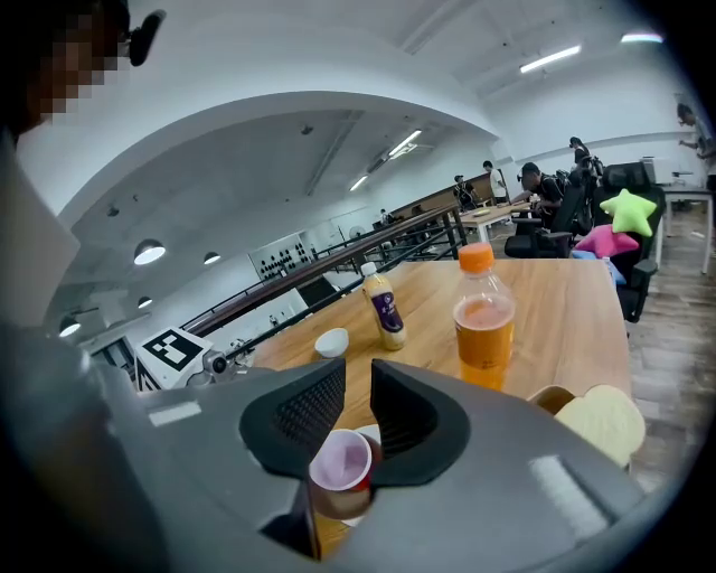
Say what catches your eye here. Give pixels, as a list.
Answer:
- cup [339,461]

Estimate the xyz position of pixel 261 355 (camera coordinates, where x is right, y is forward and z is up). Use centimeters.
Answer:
(-41.2, 63.8, -31.9)

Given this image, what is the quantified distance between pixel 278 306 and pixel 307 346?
6212mm

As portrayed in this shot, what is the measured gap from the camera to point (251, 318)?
5.748m

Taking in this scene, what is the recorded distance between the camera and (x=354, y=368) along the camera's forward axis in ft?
1.297

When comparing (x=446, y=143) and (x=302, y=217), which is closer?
(x=446, y=143)

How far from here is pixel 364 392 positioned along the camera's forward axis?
12.48 inches

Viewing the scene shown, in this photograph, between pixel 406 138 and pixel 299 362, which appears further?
pixel 406 138

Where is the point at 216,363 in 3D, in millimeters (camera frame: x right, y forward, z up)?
(-160, 149, -94)

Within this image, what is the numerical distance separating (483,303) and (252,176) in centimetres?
529.9

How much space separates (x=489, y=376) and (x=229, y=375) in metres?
0.298

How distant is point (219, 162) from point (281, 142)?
55.00 inches

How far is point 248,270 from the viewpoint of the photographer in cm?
597.0

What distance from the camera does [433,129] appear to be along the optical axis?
3.731m

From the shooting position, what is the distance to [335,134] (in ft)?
11.178

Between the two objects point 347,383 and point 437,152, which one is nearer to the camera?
point 347,383

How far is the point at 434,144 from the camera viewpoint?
14.345 feet

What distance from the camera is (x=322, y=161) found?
4436 millimetres
